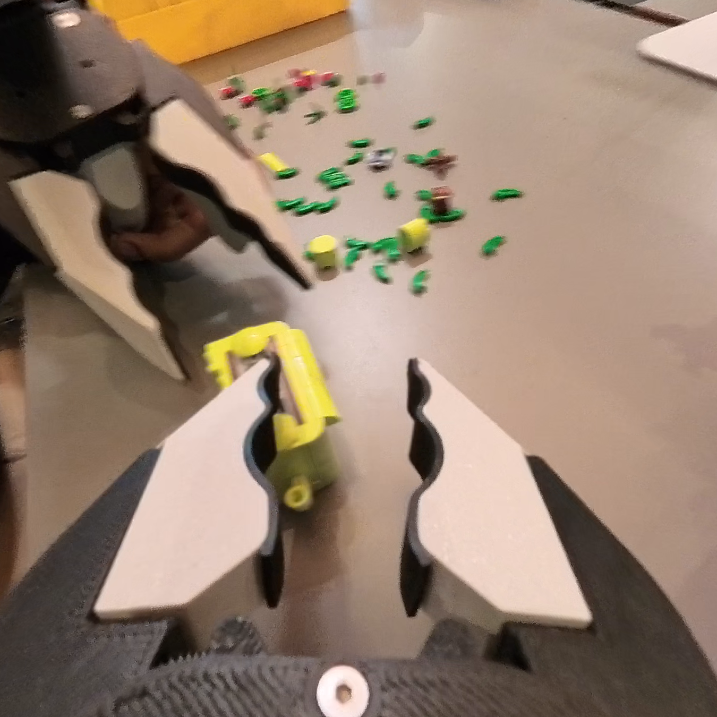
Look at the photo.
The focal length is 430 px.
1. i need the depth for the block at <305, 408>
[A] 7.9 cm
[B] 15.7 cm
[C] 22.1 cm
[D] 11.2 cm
B
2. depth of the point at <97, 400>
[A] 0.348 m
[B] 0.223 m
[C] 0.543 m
B
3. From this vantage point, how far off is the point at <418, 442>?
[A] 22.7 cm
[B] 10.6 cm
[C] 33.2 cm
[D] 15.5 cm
B
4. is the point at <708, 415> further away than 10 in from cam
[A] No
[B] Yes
A
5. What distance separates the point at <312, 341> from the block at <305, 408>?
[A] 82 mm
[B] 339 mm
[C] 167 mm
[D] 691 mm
A
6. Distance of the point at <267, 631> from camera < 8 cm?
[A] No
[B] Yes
A
